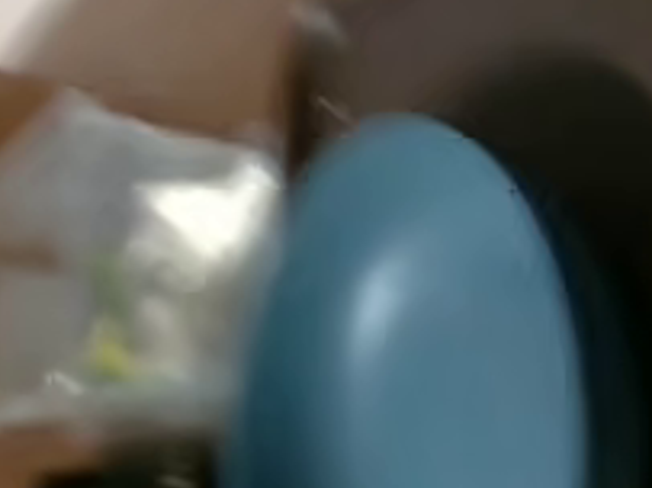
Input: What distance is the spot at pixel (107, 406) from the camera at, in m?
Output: 0.506 metres
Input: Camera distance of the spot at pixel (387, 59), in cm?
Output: 43.7 centimetres
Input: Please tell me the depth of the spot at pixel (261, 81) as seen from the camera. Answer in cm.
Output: 55.0 centimetres
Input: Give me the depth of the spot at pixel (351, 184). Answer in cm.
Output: 36.3 centimetres
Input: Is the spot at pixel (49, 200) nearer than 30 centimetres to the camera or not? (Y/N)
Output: N
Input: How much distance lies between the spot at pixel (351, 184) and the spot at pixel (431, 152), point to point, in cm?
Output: 4.3 centimetres
